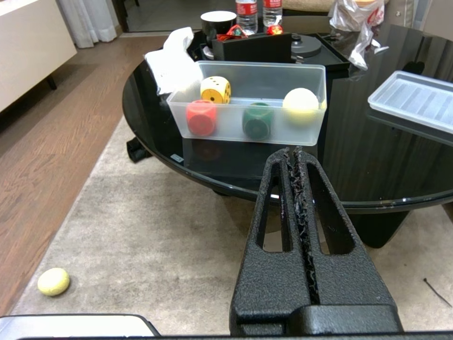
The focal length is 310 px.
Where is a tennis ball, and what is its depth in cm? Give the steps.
Pixel: (53, 281)
Edges: (47, 270), (59, 294)
Size in the image = sqrt((59 - 47)^2 + (294 - 270)^2) = 27 px
Actual size ≈ 6.7 cm
Depth = focal length * actual size / size in the image = 310 * 6.7 / 27 = 76.9 cm
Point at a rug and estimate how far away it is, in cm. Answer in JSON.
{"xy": [157, 246], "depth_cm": 87.8}
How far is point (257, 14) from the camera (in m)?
1.031
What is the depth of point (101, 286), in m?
0.785
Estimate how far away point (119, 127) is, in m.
1.362
